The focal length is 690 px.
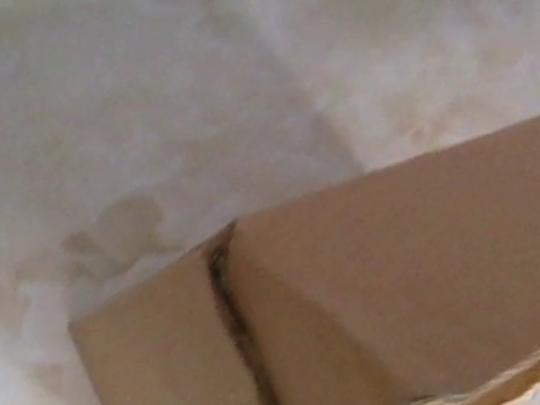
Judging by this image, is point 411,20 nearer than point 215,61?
No

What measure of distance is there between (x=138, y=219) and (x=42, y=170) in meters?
0.039

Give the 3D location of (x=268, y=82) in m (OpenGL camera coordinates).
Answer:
(-0.001, 0.052, -0.307)

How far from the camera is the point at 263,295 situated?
4.83 inches

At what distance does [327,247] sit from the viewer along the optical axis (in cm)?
12.4

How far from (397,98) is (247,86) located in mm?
79

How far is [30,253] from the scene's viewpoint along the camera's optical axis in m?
0.249

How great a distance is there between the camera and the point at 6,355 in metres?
0.237

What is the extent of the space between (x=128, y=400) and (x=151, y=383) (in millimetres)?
31

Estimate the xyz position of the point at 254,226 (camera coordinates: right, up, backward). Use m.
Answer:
(-0.003, -0.005, -0.131)

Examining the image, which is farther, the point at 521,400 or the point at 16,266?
the point at 521,400

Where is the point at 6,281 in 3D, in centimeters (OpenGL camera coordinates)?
(-9.3, -2.8, -24.3)

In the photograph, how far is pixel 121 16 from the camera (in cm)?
28.5

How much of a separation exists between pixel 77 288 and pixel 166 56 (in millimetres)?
102

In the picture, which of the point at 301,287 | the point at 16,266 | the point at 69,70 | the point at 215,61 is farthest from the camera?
the point at 215,61

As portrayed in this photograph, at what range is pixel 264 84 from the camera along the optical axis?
0.306 metres

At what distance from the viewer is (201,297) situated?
0.460 ft

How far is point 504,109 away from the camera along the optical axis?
364 mm

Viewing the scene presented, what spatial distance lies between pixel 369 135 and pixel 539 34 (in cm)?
13.9

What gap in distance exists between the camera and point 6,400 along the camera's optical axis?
0.234 metres

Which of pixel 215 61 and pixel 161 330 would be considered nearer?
pixel 161 330

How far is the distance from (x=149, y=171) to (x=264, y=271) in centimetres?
16.3

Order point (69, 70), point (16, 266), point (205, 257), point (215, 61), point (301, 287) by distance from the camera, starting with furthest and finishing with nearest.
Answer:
point (215, 61) > point (69, 70) > point (16, 266) > point (205, 257) > point (301, 287)
